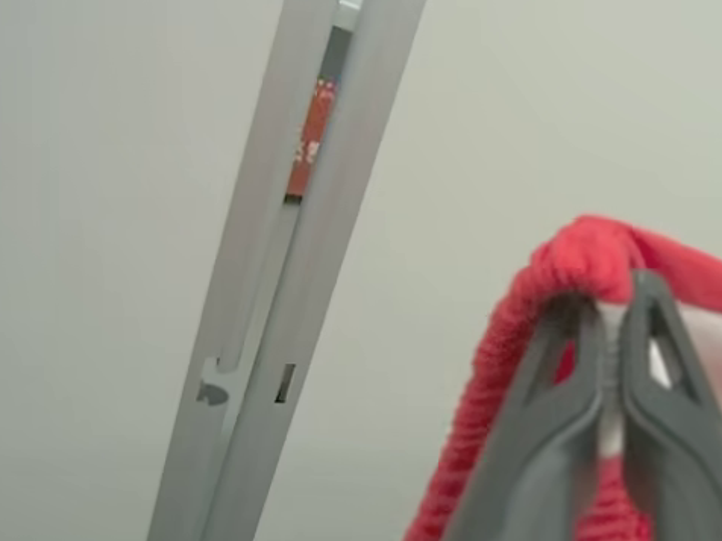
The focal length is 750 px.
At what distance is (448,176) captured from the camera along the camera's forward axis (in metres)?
0.552

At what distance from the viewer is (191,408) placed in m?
0.566

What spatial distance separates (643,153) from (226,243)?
1.098 feet

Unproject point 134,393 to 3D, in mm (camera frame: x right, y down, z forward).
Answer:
(-144, 81, 548)

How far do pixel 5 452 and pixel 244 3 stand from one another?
318 millimetres

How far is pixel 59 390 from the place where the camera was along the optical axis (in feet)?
1.747

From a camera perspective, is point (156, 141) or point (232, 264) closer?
point (156, 141)

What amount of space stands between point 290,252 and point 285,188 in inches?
1.80

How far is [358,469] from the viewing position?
630 millimetres

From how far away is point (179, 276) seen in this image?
52.6cm

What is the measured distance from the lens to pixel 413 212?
1.824ft

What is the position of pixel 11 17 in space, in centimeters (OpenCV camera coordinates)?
(-17.9, -13.4, 44.8)

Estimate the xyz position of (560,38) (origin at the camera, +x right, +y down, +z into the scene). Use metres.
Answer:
(0.144, -0.174, 0.534)

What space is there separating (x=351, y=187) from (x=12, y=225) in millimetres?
195

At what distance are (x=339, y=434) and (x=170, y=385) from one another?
0.435 feet

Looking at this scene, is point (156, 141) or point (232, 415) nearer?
point (156, 141)

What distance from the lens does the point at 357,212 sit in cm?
54.5

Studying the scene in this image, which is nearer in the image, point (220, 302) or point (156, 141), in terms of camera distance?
point (156, 141)

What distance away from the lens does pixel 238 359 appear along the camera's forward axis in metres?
0.563

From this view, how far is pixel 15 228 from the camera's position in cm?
48.9

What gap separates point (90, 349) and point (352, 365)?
0.172m
